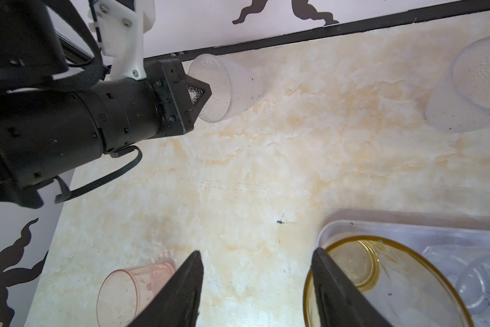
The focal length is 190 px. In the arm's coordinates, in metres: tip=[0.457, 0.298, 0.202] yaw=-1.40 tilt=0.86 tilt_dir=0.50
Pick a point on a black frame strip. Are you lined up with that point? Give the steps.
Black frame strip: at (450, 11)
Spot straight below the gripper: (302, 235)
Gap right in the image ≈ 0.242 m
Gap up in the image ≈ 0.290 m
Image right, in the arm's axes = (cos(yaw), sin(yaw)) = (cos(-1.40), sin(-1.40)) = (0.170, -0.985)
Image up, in the arm's axes = (-sin(yaw), cos(yaw)) = (0.985, 0.170)
Move = gap right · image right + gap up · image up = 0.242 · (0.170, -0.985) + 0.290 · (0.985, 0.170) = (0.327, -0.189) m
New position = tip + move = (0.457, 0.298) + (0.327, -0.189) = (0.784, 0.109) m
Distance to move = √(0.327² + (-0.189)²) = 0.378 m
Lined up (within 0.02 m)? 0.378 ≥ 0.02, so no
